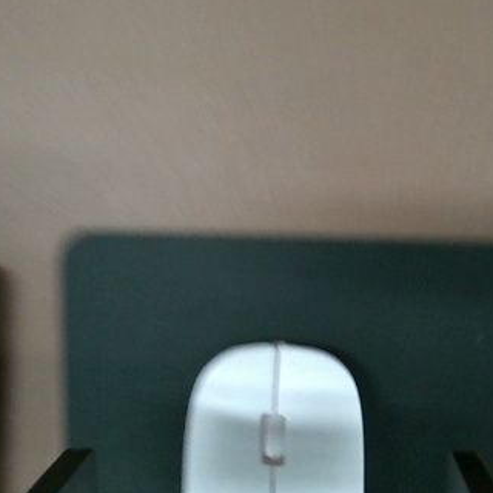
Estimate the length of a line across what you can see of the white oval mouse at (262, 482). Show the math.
Physical size ≈ 5.7 cm
Edge pixels: (184, 482), (362, 482)
Apparent size = 362 - 184 = 178 px
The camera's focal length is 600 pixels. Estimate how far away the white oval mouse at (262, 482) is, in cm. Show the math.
Depth = focal length × physical size / apparent size = 600 × 5.7 / 178 = 19.2 cm
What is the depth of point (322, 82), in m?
0.20
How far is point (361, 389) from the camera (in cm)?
20.2
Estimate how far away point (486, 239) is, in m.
0.20
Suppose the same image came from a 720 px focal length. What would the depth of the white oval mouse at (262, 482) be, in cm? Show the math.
Depth = focal length × physical size / apparent size = 720 × 5.7 / 178 = 23.1 cm
